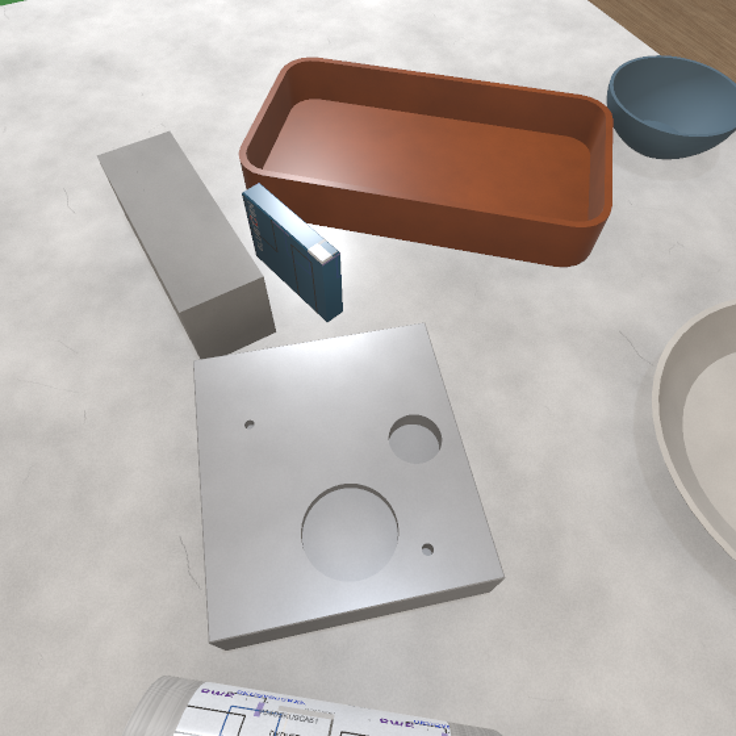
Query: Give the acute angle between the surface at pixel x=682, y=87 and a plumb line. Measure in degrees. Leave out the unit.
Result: 29
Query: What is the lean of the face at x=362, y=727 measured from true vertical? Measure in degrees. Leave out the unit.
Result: 34
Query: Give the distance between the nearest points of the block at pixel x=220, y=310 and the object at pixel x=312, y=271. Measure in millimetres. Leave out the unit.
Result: 14
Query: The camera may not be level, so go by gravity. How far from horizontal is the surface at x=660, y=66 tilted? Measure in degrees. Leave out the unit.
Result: 80
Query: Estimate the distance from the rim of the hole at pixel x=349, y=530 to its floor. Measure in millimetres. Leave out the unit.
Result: 6
